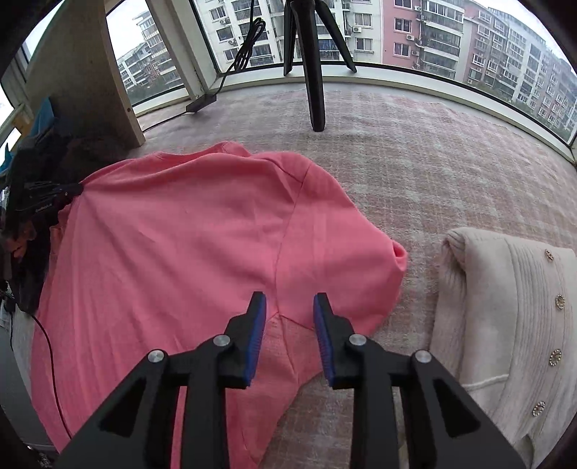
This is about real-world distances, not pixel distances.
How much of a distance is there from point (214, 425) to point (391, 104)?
343mm

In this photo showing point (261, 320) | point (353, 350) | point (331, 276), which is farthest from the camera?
point (331, 276)

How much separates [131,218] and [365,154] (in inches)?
9.76

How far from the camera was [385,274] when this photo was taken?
4.99 inches

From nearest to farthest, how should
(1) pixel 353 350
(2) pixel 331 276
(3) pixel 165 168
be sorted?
1. (1) pixel 353 350
2. (2) pixel 331 276
3. (3) pixel 165 168

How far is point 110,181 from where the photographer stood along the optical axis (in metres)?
0.210

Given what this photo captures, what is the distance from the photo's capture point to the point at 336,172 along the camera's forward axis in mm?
194

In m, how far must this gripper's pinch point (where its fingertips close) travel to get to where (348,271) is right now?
0.040

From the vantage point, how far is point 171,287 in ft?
0.504

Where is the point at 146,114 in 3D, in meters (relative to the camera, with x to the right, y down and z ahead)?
(-0.327, -0.289, 0.369)

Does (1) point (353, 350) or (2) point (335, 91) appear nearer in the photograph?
(1) point (353, 350)

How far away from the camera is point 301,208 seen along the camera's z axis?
0.165 meters

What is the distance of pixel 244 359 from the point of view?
2.78 inches

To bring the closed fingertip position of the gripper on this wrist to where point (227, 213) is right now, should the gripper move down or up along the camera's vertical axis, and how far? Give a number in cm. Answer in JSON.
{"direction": "up", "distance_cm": 5.8}

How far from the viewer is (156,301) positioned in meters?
0.151

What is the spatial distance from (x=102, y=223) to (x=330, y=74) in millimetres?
380

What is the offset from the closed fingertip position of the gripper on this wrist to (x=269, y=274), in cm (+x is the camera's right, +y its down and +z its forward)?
(-1.4, -1.5, 1.6)

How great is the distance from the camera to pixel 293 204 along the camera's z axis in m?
0.167

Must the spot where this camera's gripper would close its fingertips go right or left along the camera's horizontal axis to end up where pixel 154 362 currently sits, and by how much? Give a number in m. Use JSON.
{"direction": "left", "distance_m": 0.050}

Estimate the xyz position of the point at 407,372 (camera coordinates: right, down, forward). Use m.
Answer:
(0.042, 0.047, 0.060)

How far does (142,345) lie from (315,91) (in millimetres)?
287

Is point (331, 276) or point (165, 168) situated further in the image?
point (165, 168)

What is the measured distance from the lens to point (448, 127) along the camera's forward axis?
0.207 metres

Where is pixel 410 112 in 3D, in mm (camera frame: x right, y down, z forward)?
(162, -171, 227)

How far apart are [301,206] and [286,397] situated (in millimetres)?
134

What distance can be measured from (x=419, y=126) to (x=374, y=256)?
0.661 feet

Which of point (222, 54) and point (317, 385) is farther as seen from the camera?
point (222, 54)
